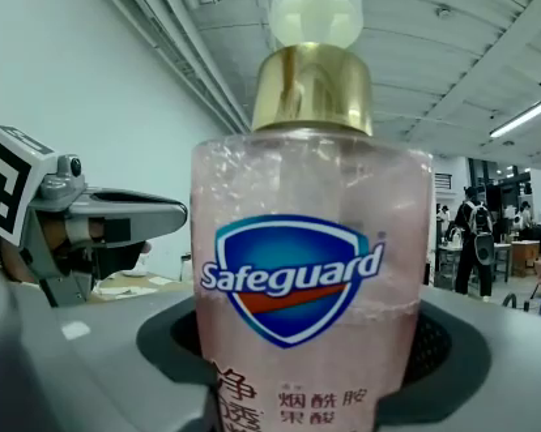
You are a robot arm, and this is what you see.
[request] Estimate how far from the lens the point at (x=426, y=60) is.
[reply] 120.3 cm from the camera.
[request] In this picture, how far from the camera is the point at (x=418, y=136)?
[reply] That's 251.0 cm.
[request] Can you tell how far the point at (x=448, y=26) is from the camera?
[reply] Depth: 74.5 cm.
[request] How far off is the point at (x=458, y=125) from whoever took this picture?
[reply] It's roughly 209.1 cm from the lens.
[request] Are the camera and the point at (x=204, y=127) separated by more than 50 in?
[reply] yes
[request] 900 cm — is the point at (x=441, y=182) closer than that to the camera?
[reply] yes
